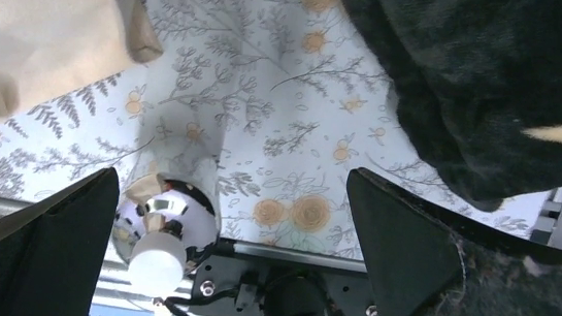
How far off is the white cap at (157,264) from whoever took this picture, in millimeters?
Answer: 211 mm
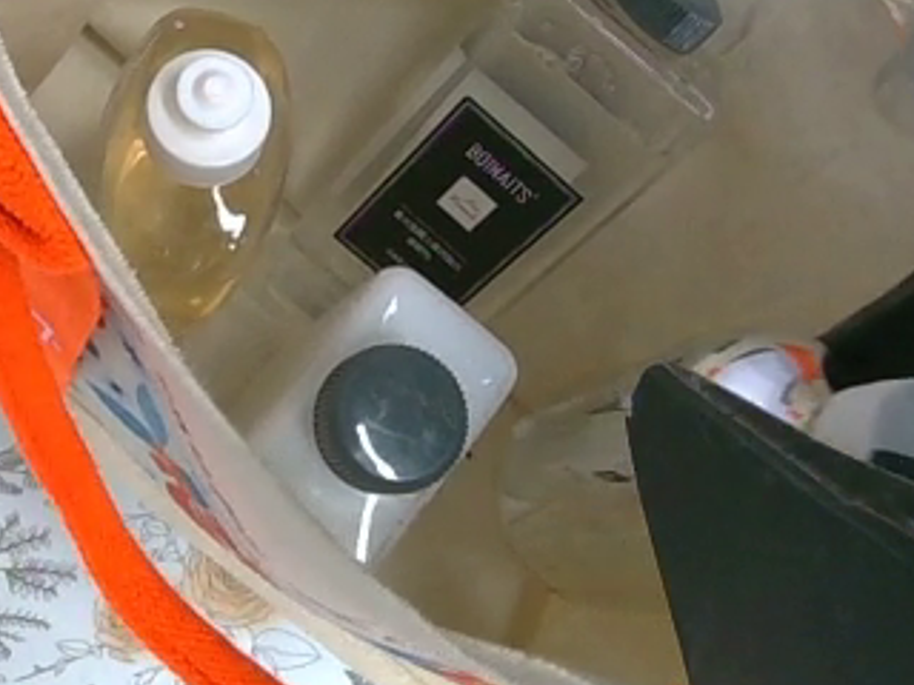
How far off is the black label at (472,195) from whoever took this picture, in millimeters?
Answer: 369 mm
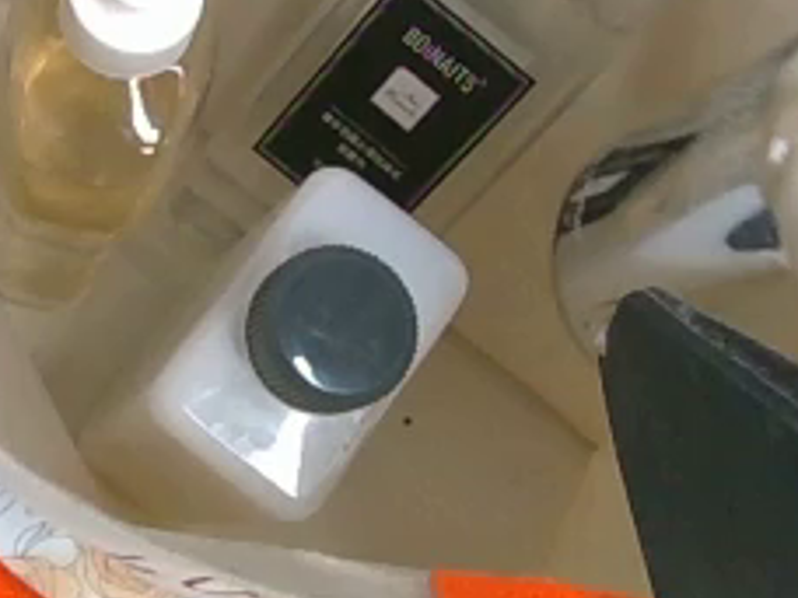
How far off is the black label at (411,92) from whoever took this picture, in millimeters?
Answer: 400 mm
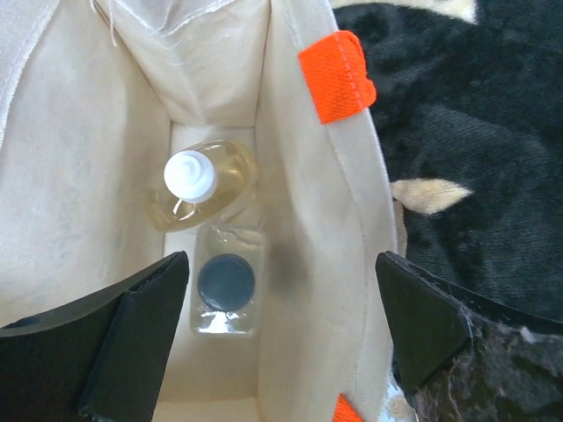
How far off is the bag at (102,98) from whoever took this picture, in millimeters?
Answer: 217 mm
